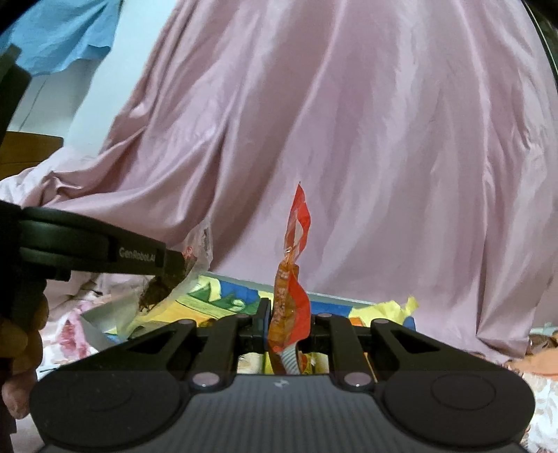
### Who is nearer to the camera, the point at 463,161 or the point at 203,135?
The point at 463,161

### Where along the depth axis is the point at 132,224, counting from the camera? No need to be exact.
39 cm

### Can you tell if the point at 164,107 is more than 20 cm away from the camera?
Yes

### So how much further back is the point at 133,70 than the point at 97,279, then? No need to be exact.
35 cm

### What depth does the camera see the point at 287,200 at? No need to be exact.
52 cm

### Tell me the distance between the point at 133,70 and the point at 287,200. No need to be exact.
94 cm

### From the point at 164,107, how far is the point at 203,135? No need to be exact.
13 cm

